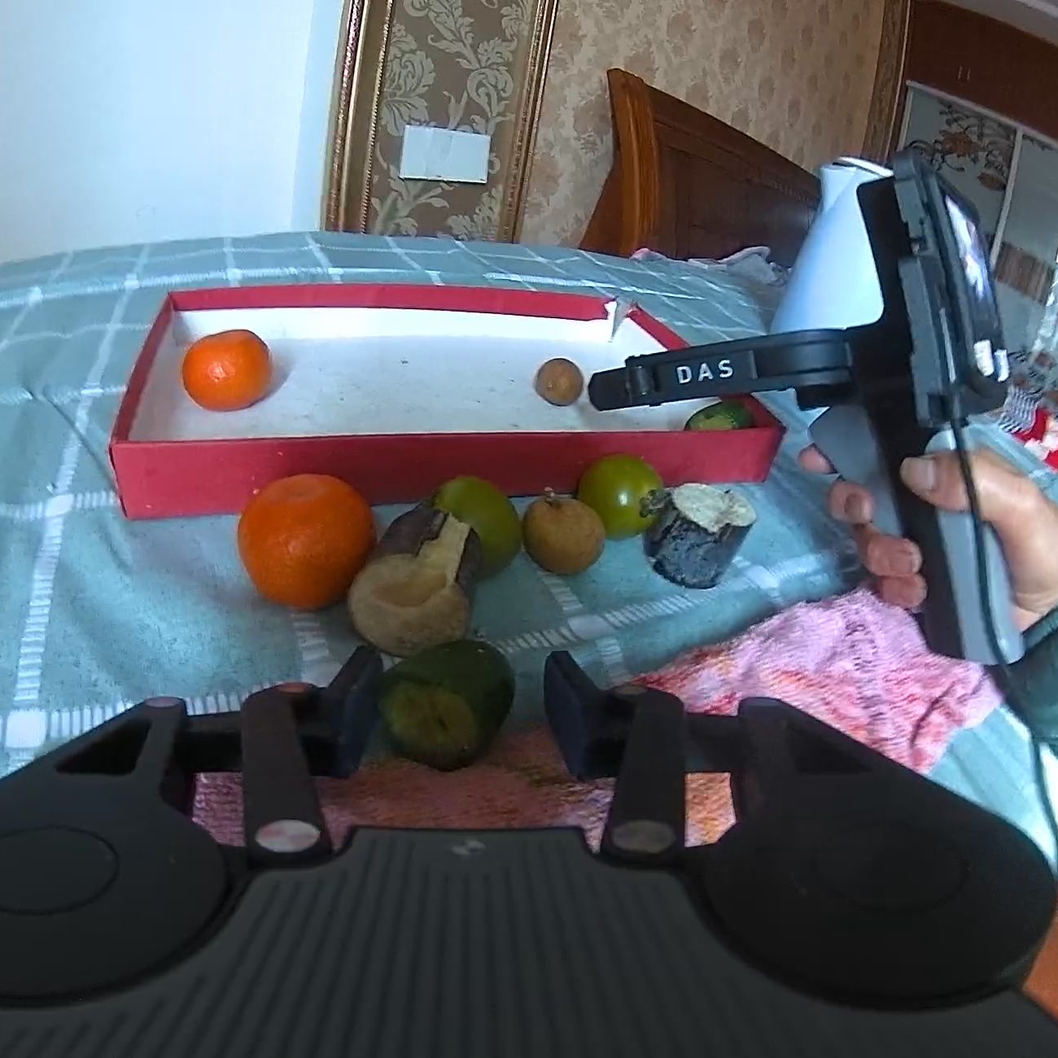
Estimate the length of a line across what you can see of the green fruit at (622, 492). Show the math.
True size ≈ 3.2 cm
Endpoints: (597, 460), (649, 525)
Size in the image = √((649 - 597)² + (525 - 460)²) = 83 px
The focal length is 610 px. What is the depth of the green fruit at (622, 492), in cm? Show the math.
Depth = focal length · true size / size in the image = 610 · 3.2 / 83 = 23.5 cm
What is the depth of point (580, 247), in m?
1.229
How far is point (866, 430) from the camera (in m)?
0.204
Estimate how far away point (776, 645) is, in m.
0.171
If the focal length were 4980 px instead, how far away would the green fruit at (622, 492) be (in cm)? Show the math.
Depth = focal length · true size / size in the image = 4980 · 3.2 / 83 = 192.0 cm
